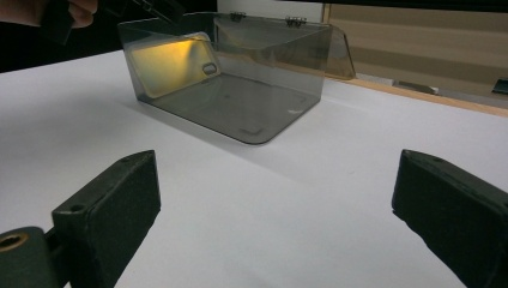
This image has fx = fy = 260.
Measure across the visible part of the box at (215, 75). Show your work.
Physical size ≈ 24.9 cm
Edge pixels: (130, 69), (321, 84)
Size in the image = √((321 − 130)² + (84 − 69)²) = 192 px
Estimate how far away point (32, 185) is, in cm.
22.0
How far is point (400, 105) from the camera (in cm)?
35.8
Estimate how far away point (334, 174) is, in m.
0.234
